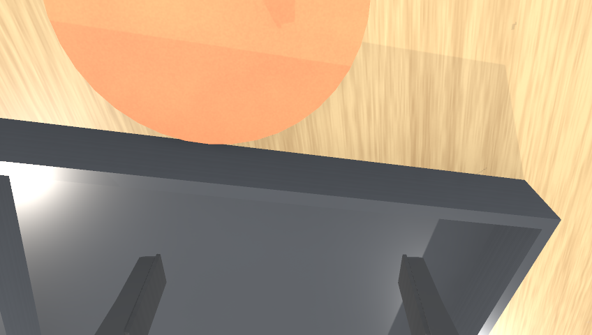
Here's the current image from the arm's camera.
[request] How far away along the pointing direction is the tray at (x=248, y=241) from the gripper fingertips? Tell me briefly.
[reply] 0.03 m along the approach axis.
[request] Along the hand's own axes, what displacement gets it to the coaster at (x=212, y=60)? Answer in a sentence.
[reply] Shift 0.02 m left, 0.06 m up and 0.03 m forward.
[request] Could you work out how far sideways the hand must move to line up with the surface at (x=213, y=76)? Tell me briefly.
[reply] 0.02 m left or so.
